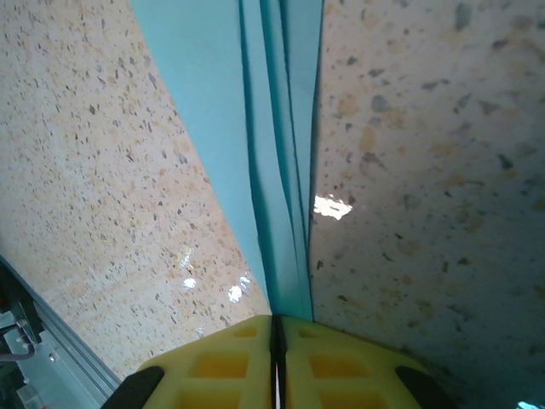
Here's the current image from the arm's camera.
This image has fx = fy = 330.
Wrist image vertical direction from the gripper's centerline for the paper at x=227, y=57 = up
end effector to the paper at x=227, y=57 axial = 0.9 cm
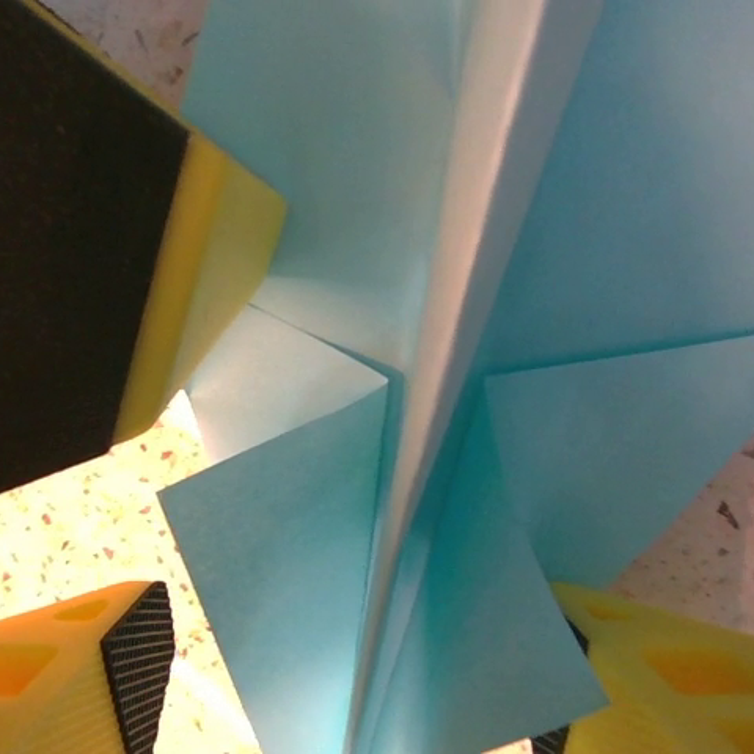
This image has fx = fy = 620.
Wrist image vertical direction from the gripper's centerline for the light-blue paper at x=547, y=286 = up
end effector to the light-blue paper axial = 1.5 cm
